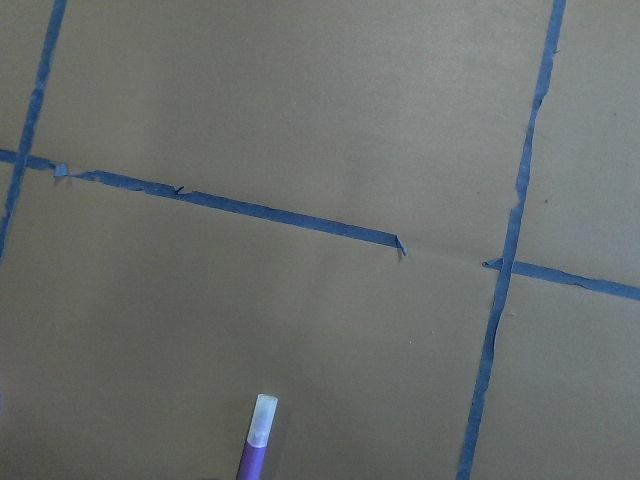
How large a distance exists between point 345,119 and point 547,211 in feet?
0.587

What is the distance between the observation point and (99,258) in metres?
0.367

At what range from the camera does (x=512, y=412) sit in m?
0.364

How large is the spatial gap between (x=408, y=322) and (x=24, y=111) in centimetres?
35.2

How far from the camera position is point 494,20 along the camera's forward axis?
14.95 inches

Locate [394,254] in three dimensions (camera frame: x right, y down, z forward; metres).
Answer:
(0.059, 0.013, 0.369)

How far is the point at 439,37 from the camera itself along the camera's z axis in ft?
1.242

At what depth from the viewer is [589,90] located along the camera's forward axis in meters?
0.378

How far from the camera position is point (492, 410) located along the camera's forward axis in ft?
1.194

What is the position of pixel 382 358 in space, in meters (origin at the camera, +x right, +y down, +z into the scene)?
(0.048, 0.095, 0.365)

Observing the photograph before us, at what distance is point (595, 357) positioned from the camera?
14.44 inches

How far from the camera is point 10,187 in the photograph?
1.209 ft

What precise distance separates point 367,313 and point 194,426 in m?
0.161

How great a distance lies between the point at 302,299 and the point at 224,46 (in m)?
0.215

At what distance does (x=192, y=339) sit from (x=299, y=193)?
0.469 ft

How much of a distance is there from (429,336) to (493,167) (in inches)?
5.72

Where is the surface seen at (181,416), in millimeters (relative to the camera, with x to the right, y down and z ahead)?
(-109, 139, 361)

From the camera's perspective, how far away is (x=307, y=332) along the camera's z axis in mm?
365
